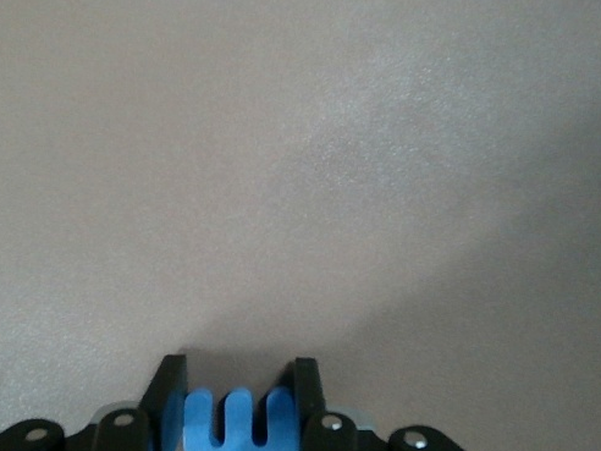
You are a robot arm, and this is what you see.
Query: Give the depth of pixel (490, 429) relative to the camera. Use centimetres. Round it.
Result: It's 16 cm away.
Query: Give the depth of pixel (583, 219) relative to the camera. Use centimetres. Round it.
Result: It's 17 cm away.
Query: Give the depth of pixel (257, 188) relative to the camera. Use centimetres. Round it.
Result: It's 17 cm away.
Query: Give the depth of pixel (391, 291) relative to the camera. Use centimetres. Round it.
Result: It's 17 cm away.
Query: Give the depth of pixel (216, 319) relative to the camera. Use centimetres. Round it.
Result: It's 16 cm away.
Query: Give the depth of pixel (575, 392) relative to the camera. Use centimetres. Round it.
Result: It's 17 cm away.
